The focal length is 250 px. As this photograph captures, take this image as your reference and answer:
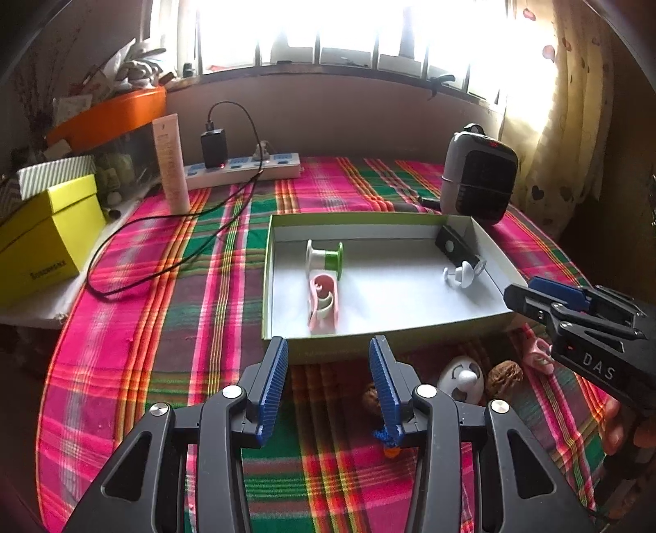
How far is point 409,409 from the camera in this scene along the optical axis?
71mm

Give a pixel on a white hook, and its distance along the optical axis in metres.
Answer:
(461,275), 0.222 metres

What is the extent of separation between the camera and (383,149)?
1.888 feet

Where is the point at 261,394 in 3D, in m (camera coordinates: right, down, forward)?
(-0.022, 0.039, 0.076)

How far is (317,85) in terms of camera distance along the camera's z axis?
455 millimetres

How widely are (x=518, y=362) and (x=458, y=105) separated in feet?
2.206

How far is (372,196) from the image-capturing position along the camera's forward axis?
0.367 m

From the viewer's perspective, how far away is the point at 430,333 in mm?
159

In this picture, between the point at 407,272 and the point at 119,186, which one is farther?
the point at 119,186

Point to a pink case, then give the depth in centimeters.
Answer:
[324,304], 19.6 centimeters

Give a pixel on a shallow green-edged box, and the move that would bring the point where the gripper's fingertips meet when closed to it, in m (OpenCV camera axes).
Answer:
(283, 263), offset (-0.043, -0.050, 0.113)

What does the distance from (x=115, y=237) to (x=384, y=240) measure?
0.381 m

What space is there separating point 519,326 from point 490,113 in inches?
27.69

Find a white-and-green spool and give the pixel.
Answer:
(326, 254)

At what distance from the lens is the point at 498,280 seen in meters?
0.233

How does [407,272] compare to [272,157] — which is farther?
[272,157]

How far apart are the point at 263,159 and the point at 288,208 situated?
0.158 metres

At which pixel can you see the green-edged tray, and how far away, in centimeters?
(267, 283), 18.8 centimeters

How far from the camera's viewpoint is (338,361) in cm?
17.1

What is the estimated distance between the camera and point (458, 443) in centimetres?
5.1

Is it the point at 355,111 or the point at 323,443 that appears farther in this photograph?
the point at 355,111

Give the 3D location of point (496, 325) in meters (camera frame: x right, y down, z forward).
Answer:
(0.142, 0.040, 0.176)
